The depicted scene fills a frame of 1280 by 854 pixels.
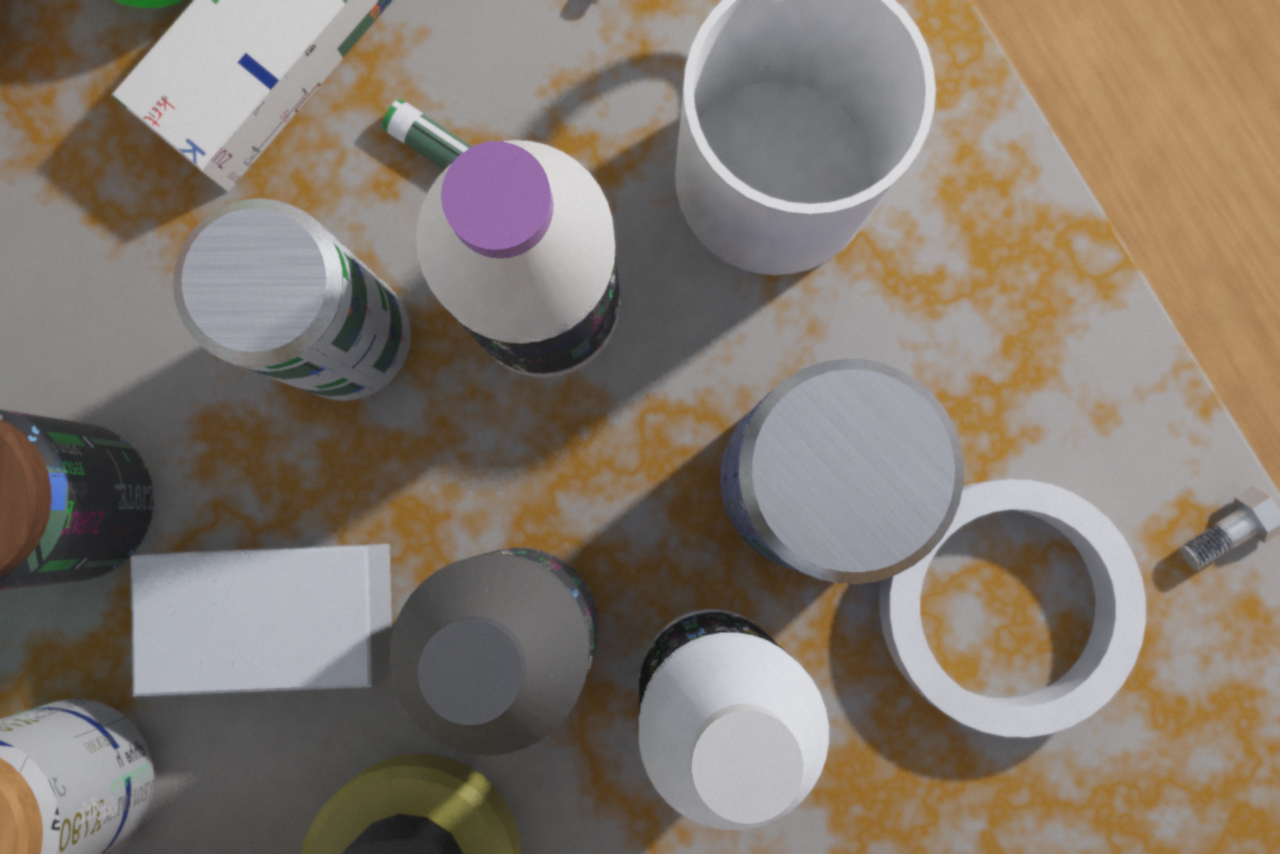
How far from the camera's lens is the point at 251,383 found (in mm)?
552

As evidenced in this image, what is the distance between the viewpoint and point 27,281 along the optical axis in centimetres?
55.4

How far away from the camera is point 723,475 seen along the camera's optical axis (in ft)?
1.73

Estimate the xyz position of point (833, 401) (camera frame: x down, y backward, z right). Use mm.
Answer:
(-8, -441, 63)

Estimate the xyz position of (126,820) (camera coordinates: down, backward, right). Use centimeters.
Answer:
(14.9, -51.2, -19.5)

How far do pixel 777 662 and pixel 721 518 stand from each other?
14.1 cm

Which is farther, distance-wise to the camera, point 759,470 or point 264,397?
point 264,397

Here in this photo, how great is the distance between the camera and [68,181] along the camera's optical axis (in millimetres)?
557

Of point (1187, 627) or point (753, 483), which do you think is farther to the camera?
point (1187, 627)

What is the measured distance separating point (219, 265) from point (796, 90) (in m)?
0.25

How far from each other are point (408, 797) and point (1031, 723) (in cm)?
23.9

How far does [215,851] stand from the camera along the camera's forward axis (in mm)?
539

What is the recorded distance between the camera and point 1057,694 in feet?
1.73

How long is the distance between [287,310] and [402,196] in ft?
0.49

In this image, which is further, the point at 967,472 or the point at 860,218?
the point at 967,472

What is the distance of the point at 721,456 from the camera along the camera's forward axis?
0.55 meters

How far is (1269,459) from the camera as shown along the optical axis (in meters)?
1.28

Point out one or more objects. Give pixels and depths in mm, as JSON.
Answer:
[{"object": "bottle", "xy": [523, 255], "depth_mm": 389}, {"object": "block", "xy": [261, 619], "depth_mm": 500}]
